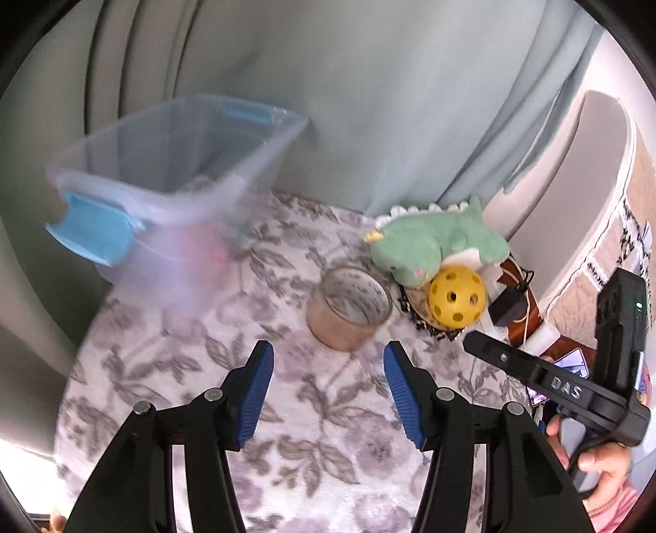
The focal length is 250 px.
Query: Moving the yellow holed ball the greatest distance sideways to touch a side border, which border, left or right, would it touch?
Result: left
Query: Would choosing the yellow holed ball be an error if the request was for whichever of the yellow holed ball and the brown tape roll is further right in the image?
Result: no
